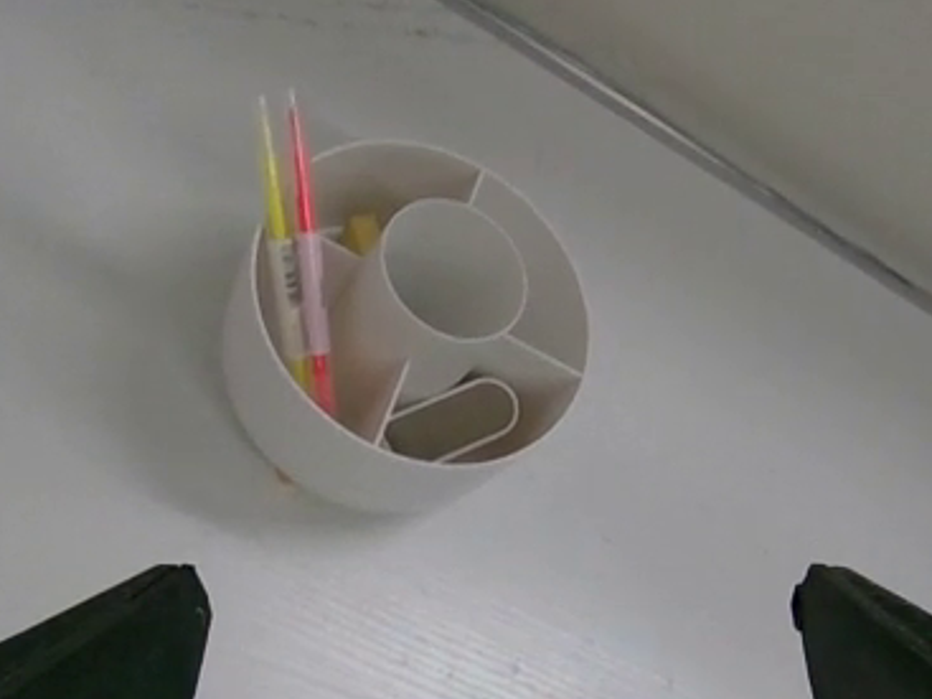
Query: gripper pushed 14 cm where it points... still short of the yellow pen?
Result: yes
Query: Where is the yellow pen left-right relative to the gripper fingers, and how far, in centimeters? Answer in a sentence.
Result: The side-to-side move that centers the gripper on the yellow pen is 9.5 cm left.
